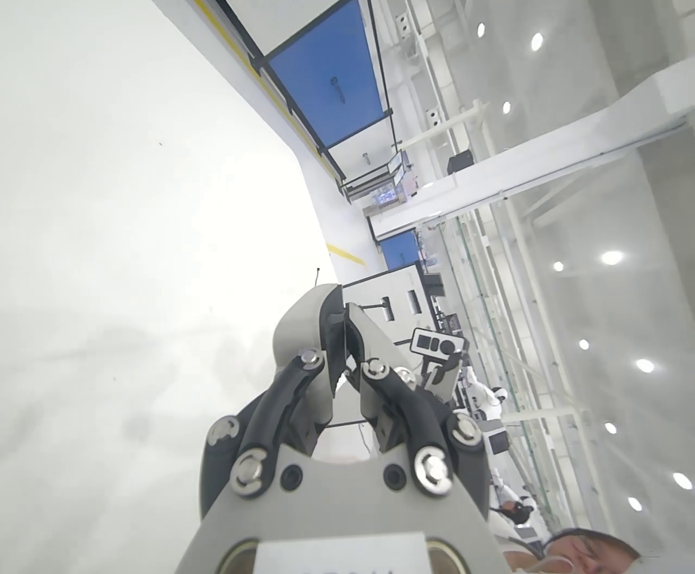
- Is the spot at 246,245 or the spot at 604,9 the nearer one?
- The spot at 246,245.
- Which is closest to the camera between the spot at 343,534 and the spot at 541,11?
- The spot at 343,534.
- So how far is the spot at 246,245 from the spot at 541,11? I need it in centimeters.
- 471.9 centimeters.
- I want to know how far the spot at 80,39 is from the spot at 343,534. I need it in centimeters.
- 35.5 centimeters.
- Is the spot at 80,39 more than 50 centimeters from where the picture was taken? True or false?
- False.
